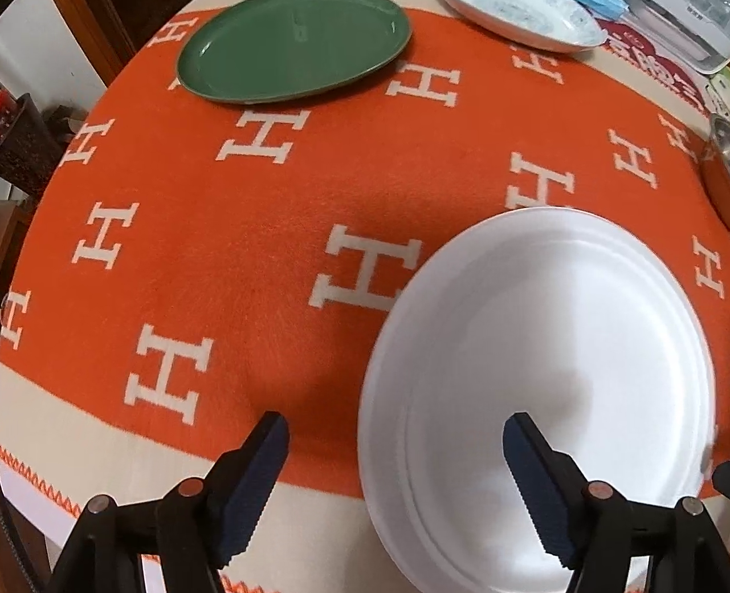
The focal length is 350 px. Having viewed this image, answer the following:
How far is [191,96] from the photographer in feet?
0.677

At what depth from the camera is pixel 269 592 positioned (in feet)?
0.415

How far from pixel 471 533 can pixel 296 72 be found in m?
0.297

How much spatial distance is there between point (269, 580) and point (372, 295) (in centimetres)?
15.6

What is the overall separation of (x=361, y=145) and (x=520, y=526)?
0.225 meters

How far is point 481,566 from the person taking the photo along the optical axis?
0.125m

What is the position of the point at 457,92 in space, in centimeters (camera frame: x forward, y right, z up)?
(20.8, 6.0, 14.4)

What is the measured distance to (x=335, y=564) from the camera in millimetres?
132

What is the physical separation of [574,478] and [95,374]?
0.745 feet

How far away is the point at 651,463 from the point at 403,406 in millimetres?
165

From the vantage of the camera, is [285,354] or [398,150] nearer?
[285,354]

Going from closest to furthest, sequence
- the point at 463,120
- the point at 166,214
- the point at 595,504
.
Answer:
the point at 595,504
the point at 166,214
the point at 463,120

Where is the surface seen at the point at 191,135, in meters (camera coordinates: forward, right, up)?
(0.195, -0.117, 0.109)

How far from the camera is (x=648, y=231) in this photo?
0.607 ft

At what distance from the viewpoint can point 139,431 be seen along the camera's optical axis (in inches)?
5.80

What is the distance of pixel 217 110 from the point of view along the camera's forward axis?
0.660 ft

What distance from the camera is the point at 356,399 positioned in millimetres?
155

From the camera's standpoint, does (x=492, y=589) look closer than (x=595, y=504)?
No

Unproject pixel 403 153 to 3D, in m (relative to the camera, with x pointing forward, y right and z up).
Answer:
(0.191, 0.021, 0.083)

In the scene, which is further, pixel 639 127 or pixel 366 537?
pixel 639 127

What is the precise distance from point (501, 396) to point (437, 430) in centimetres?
3.5

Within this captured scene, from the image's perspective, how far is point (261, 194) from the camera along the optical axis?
18.2cm

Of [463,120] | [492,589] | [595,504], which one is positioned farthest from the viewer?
[463,120]
